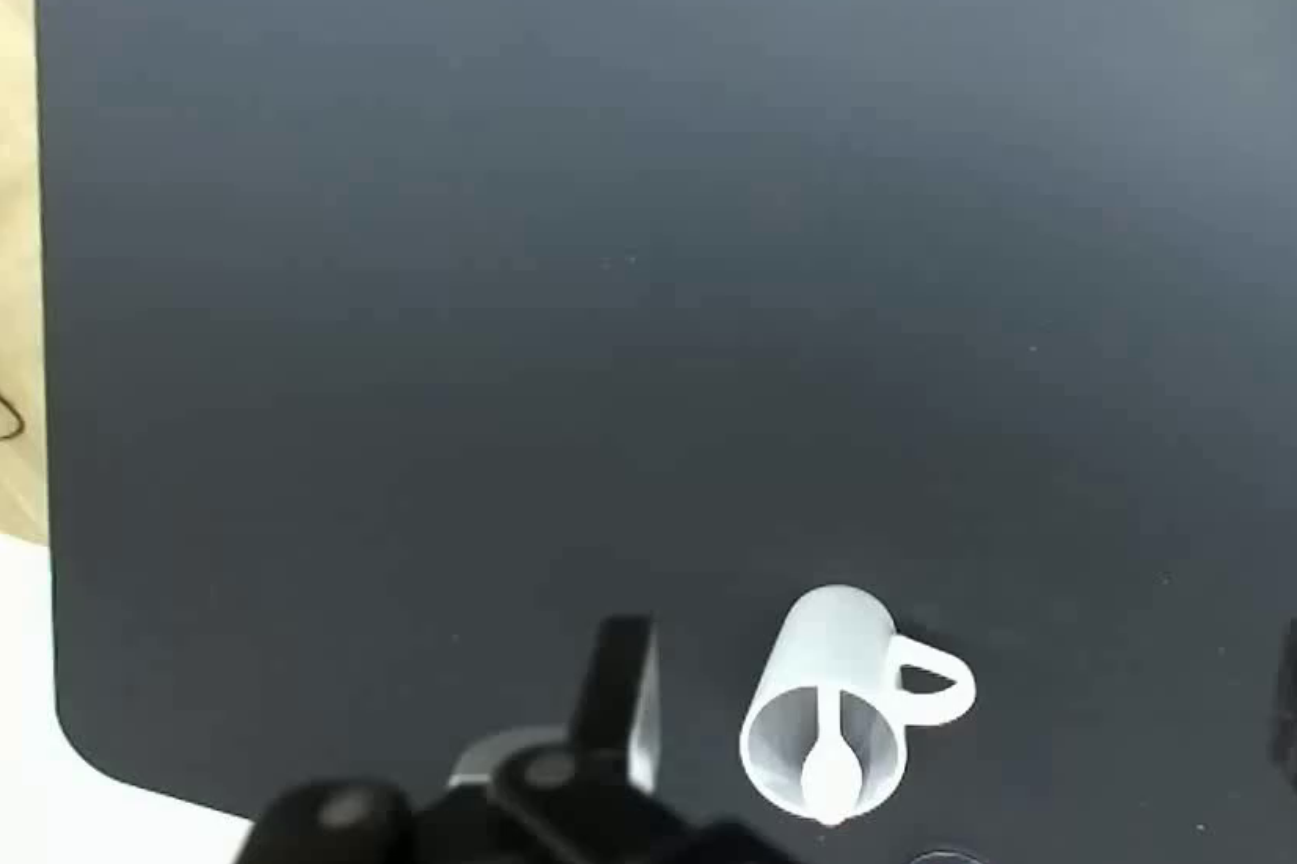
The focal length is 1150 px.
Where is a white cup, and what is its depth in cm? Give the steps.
Location: (837, 660)
Opposite edges: (774, 804), (896, 635)
Span in the image = √((896 - 774)² + (804 - 635)²) = 208 px
Physical span ≈ 11.9 cm
Distance from the camera = focal length × physical span / span in the image = 1150 × 11.9 / 208 = 65.8 cm
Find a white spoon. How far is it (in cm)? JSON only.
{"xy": [831, 770], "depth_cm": 61.6}
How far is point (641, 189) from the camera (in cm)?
62.7
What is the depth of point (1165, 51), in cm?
56.2
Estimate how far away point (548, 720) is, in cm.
77.0
